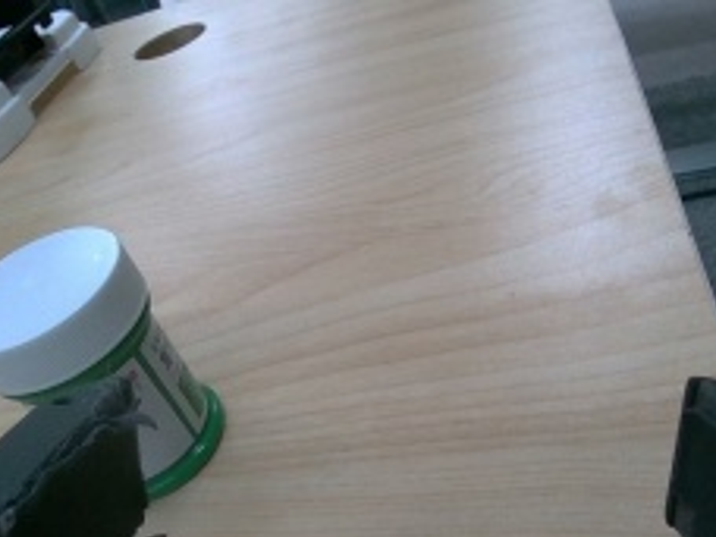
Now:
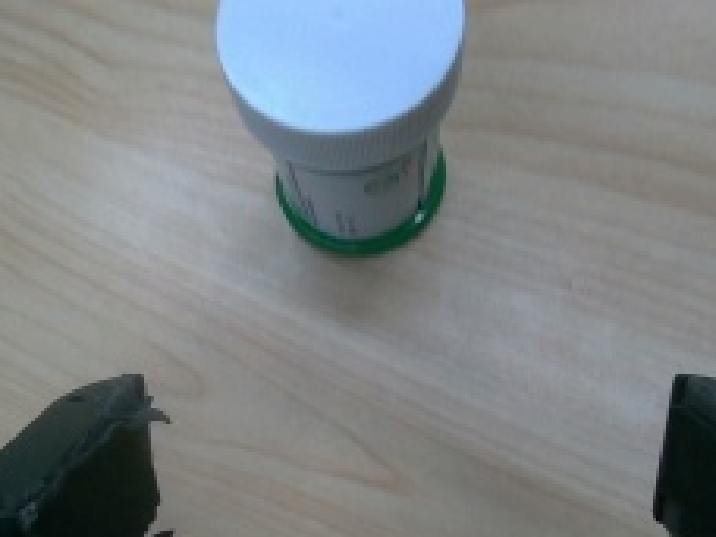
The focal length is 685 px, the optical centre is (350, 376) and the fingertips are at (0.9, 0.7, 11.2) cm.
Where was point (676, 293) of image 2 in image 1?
[444, 414]
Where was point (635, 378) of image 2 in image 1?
[433, 494]
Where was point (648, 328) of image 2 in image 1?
[429, 450]
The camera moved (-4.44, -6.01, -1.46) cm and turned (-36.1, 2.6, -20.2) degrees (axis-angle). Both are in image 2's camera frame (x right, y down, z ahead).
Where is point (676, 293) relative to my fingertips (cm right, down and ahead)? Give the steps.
Match in image 1: (444, 414)
Lens distortion: small
With the camera's turn undone = (444, 414) rotated by (36.1, -2.6, 20.2) degrees = (489, -22)
Parallax in y = -22 - 293 = -315 px
Pixels from centre = -22 - 376 = -398 px
Depth = (focal length * move down - pixels from centre * move ahead) / parallax = (685 * (-6.01) - (-398) * (-1.46)) / (-315) = (-4116.85 - 581.08) / (-315) = -4697.93 / (-315) = 14.9 cm
Right of the camera = (x - centre x) * depth / focal length = (676 - 350) * 14.9 / 685 = 7.1 cm
Down from the camera = (y - centre y) * depth / focal length = (293 - 376) * 14.9 / 685 = -1.8 cm
From the fingertips = (right, down, depth) - fingertips = (7.1, -1.8, 14.9) - (0.9, 0.7, 11.2) = (6.2, -2.5, 3.7) cm
Is that point where the fingertips would close? no
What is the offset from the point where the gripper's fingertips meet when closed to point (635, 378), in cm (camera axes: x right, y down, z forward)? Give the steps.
Match in image 1: (433, 494)
Lens distortion: small
With the camera's turn undone = (433, 494) rotated by (36.1, -2.6, 20.2) degrees = (439, 67)
Parallax in y = 67 - 378 = -311 px
Pixels from centre = 67 - 376 = -309 px
Depth = (focal length * move down - pixels from centre * move ahead) / parallax = (685 * (-6.01) - (-309) * (-1.46)) / (-311) = (-4116.85 - 451.14) / (-311) = -4567.99 / (-311) = 14.7 cm
Right of the camera = (x - centre x) * depth / focal length = (635 - 350) * 14.7 / 685 = 6.1 cm
Down from the camera = (y - centre y) * depth / focal length = (378 - 376) * 14.7 / 685 = 0.0 cm
From the fingertips = (right, down, depth) - fingertips = (6.1, 0.0, 14.7) - (0.9, 0.7, 11.2) = (5.2, -0.7, 3.5) cm
Is that point where the fingertips would close? no
